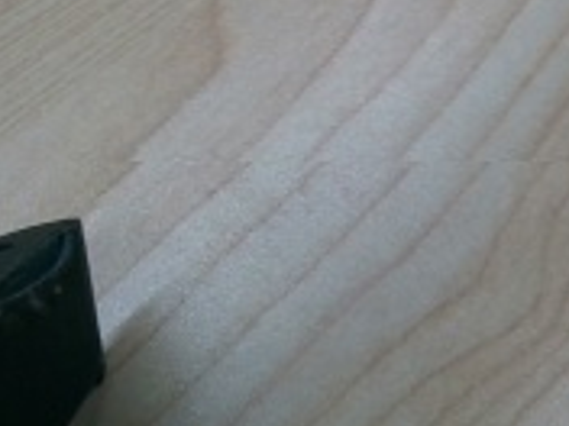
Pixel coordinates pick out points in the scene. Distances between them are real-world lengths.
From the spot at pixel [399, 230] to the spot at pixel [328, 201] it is 1.2cm.
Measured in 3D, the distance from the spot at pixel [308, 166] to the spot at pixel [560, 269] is 4.2cm.
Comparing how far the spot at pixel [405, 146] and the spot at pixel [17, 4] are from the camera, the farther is the spot at pixel [17, 4].
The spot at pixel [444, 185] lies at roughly 10.9cm from the camera.
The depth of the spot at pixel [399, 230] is 10.6cm.
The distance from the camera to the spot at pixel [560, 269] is 10.0cm.
